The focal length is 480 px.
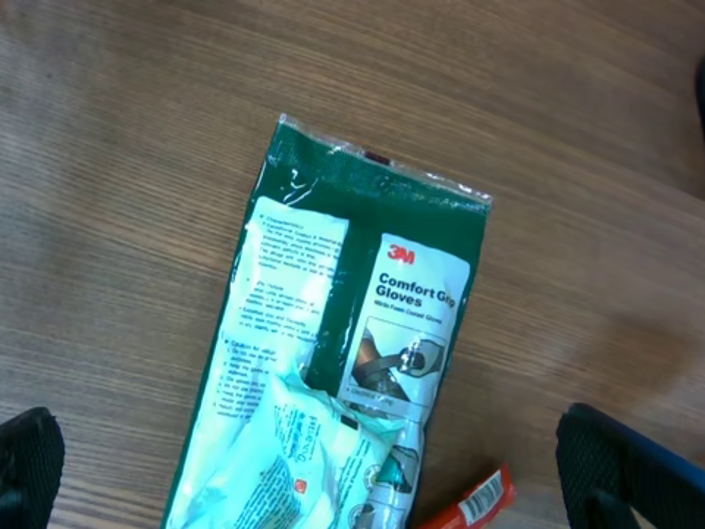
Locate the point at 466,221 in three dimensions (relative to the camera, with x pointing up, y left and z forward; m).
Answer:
(0.026, -0.067, 0.290)

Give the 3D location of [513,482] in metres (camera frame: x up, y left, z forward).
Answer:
(-0.131, -0.096, 0.293)

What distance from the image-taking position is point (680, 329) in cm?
33.5

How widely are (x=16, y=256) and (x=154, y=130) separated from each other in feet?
0.315

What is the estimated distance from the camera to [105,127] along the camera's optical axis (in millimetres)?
242

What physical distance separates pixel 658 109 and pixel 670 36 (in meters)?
0.056

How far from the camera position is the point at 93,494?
22.8 centimetres

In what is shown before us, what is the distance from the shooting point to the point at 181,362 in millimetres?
244

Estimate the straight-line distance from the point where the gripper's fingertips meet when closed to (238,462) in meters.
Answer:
0.152

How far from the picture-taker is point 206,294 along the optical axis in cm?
25.1

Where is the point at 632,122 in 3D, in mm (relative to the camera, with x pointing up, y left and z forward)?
(96, -188, 338)

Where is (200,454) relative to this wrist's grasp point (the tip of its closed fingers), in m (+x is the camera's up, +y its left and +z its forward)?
(-0.060, 0.066, 0.133)

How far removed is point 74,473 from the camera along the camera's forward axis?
0.226 meters

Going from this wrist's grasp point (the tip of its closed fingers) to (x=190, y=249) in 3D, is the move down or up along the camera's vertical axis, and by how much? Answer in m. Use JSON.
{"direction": "up", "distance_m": 0.042}

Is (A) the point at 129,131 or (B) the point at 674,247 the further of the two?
(B) the point at 674,247

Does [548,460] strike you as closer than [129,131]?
No

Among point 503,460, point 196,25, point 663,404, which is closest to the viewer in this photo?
point 196,25

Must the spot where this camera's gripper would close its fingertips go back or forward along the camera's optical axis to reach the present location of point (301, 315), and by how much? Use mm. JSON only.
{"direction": "forward", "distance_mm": 155}

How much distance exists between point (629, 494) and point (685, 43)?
0.389 m

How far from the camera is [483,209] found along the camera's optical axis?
297 mm

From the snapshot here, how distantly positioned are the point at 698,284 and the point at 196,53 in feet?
1.169

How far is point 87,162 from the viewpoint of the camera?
0.783 ft

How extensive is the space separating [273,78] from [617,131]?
0.232m

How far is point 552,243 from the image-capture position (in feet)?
1.027

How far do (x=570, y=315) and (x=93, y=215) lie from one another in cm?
28.8

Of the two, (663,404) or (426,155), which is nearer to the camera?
(426,155)

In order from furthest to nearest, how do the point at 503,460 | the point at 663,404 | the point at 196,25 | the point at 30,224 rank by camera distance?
the point at 663,404 → the point at 503,460 → the point at 196,25 → the point at 30,224
